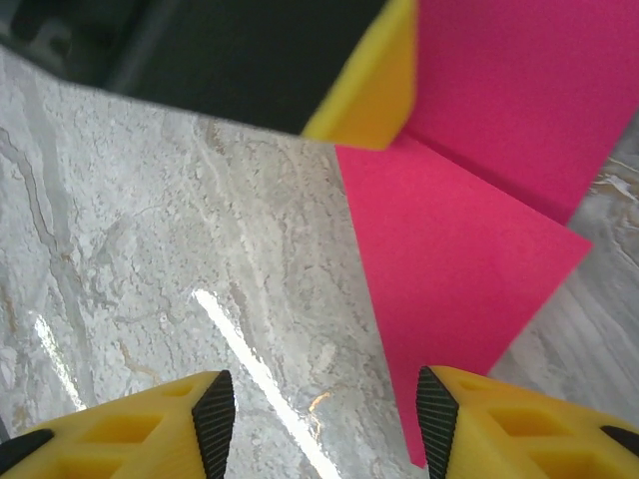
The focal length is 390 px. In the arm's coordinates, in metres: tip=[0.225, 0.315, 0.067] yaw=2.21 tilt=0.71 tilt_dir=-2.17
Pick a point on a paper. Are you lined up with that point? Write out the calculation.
Paper: pixel (529, 89)
Where the gripper would land if it went straight down: (363, 366)
Error right in the image ≈ 0.065 m
Error up in the image ≈ 0.095 m
Image right, in the arm's axes = (cos(yaw), sin(yaw)) = (cos(2.21), sin(2.21)) = (-0.597, 0.803)
Image up, in the arm's axes = (-sin(yaw), cos(yaw)) = (-0.803, -0.597)
Move = error right × image right + error up × image up = 0.065 × (-0.597, 0.803) + 0.095 × (-0.803, -0.597) = (-0.115, -0.005) m
Goal = tip + move = (0.225, 0.315) + (-0.115, -0.005) = (0.110, 0.310) m
Distance to move = √((-0.115)² + (-0.005)²) = 0.115 m
Lined up (within 0.02 m)? 0.115 ≥ 0.02, so no
